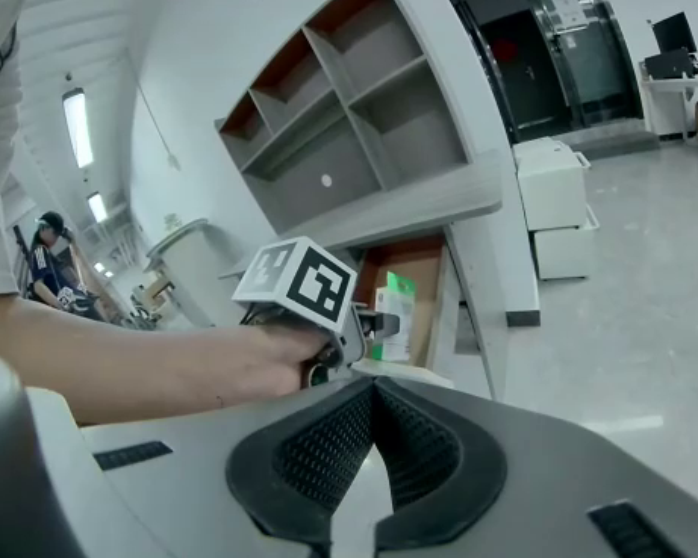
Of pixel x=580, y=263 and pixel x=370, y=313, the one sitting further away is pixel x=580, y=263.
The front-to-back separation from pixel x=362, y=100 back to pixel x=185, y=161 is 86.9 cm.
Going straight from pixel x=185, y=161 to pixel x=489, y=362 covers 210.5 cm.
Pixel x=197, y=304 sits 143.1 cm from the camera.
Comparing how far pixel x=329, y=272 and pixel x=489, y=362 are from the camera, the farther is pixel x=489, y=362.
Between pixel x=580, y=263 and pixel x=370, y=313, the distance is 116.8 cm.
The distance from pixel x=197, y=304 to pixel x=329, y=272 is 159.4 cm.
